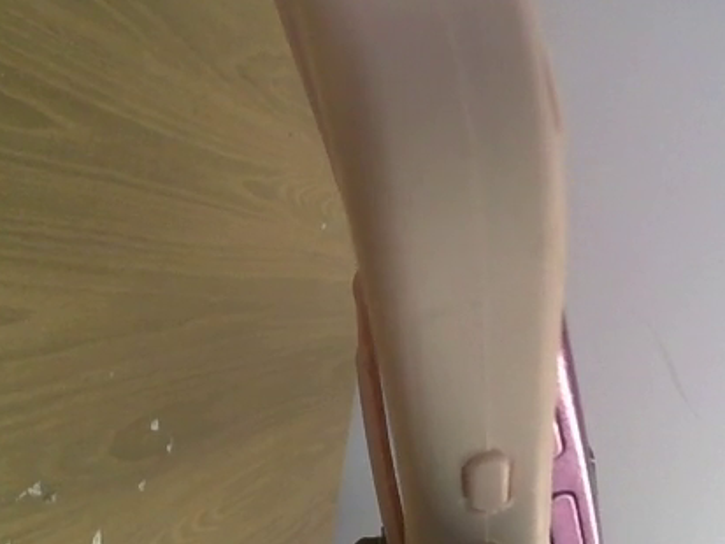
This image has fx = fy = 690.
Prompt: How far does the camera sit from the point at [724, 522] (meters)?
Response: 0.639 m

Prompt: Is the point at [218, 144] more in the foreground than the peach phone case at [430, 220]? Write 1 for yes and 0 for no.
Response: 0

Prompt: How far would I have to move to get from the point at [402, 386] to the point at [606, 418] in a straight line (meters)?
Response: 0.677 m

Prompt: closer one? the point at [274, 41] / the point at [606, 418]
Response: The point at [274, 41]

Prompt: Say which is nearer to the lens: the point at [402, 386] or the point at [193, 174].
Response: The point at [402, 386]

Prompt: Range to the point at [262, 322] (meters)?
Response: 0.463 m

Prompt: Now find how far the peach phone case at [430, 220] is from the point at [262, 322]. [meters]
Response: 0.414 m

